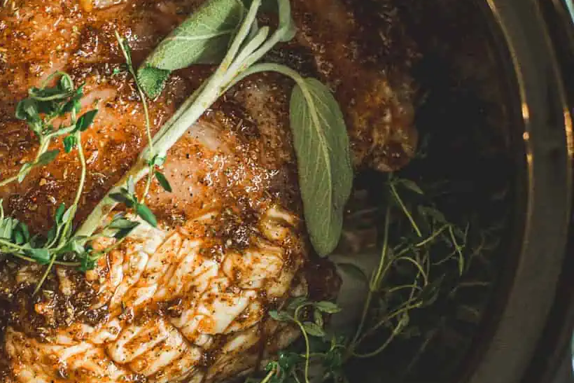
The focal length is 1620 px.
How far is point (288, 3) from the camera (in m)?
0.520
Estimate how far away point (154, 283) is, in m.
0.513
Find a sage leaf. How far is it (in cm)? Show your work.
Pixel: (321, 161)
Endpoints: (312, 78), (327, 255)
Size in pixels = sqrt((327 - 312)^2 + (255 - 78)^2) = 178 px
Physical size ≈ 5.7 cm
Depth = focal length * physical size / size in pixels = 1620 * 5.7 / 178 = 51.9 cm
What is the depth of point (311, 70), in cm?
53.4
